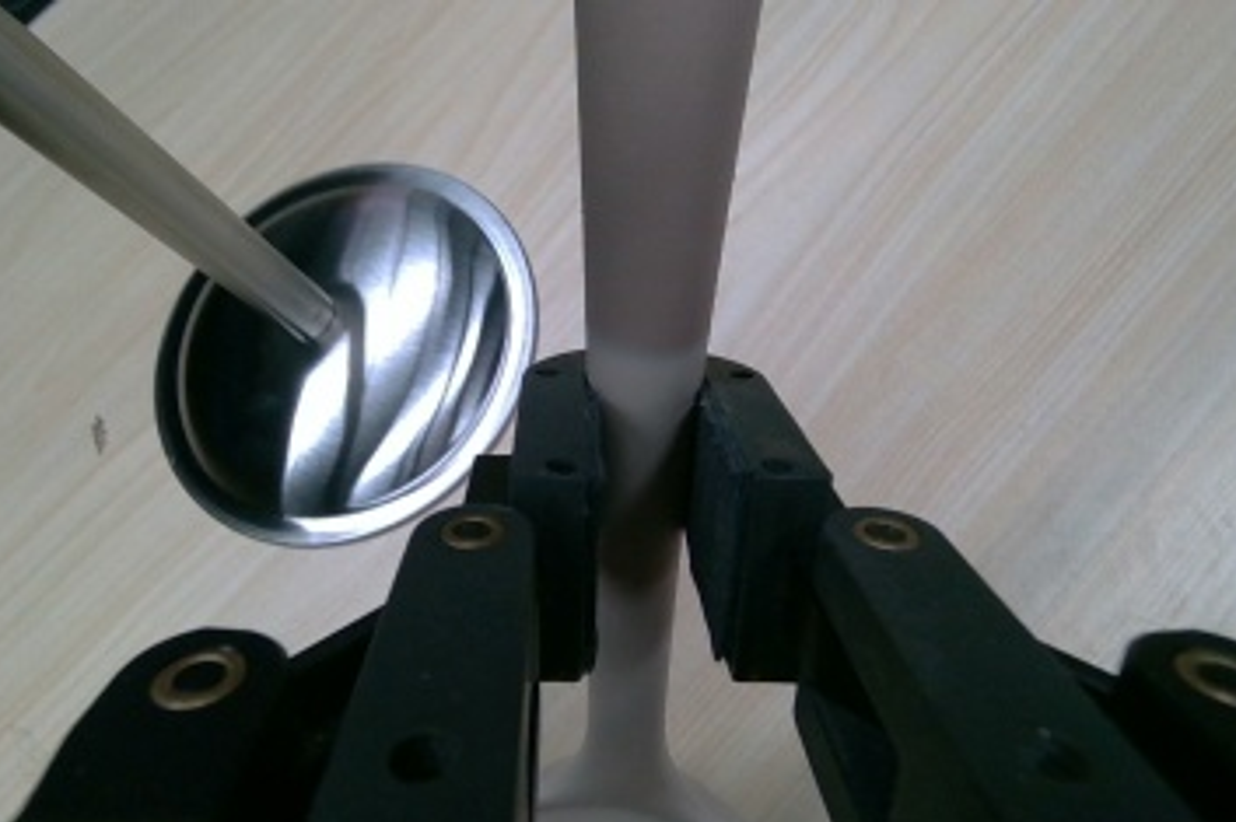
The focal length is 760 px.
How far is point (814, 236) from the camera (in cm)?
25.2
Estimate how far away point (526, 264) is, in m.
0.267
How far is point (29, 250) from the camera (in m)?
0.320
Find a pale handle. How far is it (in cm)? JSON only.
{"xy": [660, 211], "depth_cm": 7.7}
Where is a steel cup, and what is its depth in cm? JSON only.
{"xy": [344, 358], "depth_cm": 26.4}
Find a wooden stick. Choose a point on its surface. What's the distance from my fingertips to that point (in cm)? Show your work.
Where the fingertips would meet: pixel (656, 433), depth: about 11.2 cm
Wooden stick: pixel (110, 148), depth: about 17.0 cm
Ahead = object depth - fingertip depth = 17.0 - 11.2 = 5.8 cm
Right of the fingertips: about -11.8 cm
Down from the fingertips: about -6.3 cm
Total distance = sqrt(ahead^2 + right^2 + down^2) = sqrt(5.8^2 + (-11.8)^2 + (-6.3)^2) = 14.6 cm
